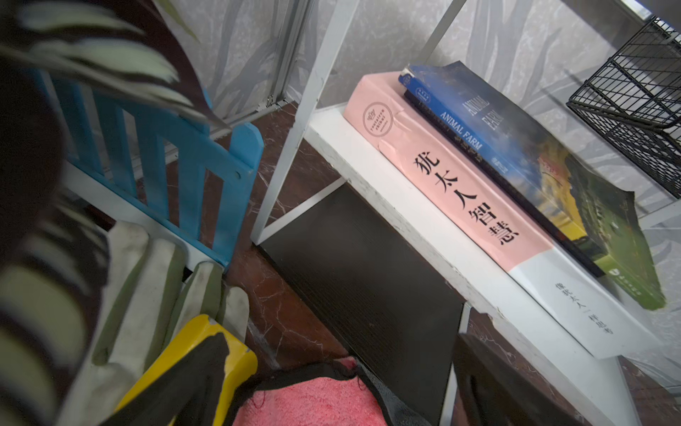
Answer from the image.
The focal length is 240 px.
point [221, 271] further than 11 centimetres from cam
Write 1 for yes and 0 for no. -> 1
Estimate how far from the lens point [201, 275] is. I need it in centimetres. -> About 20.8 centimetres
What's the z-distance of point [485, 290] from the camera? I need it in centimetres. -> About 15.6 centimetres
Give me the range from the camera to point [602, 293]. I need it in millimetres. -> About 151 millimetres
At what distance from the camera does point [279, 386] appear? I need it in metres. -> About 0.219 metres
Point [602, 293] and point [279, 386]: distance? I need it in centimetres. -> About 25.4 centimetres
